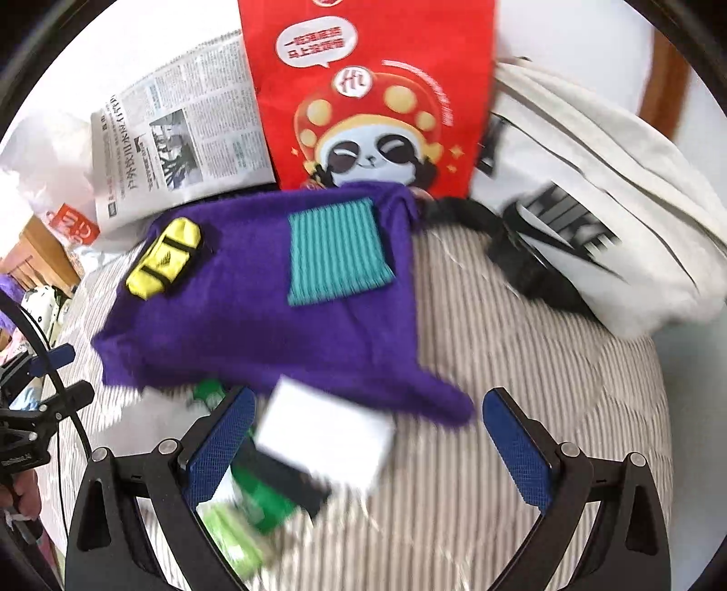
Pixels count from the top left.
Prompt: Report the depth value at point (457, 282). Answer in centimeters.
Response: 26.3 cm

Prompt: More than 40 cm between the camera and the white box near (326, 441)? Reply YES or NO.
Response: NO

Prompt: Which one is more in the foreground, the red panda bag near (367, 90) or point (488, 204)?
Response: the red panda bag near (367, 90)

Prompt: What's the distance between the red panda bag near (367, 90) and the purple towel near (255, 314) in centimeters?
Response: 23.8 cm

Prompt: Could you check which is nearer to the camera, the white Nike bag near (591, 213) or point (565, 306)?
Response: the white Nike bag near (591, 213)

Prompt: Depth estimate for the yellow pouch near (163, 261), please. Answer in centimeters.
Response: 26.6 cm

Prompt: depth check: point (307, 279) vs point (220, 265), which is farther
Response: point (220, 265)

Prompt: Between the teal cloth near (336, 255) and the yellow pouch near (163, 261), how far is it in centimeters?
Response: 21.7 cm

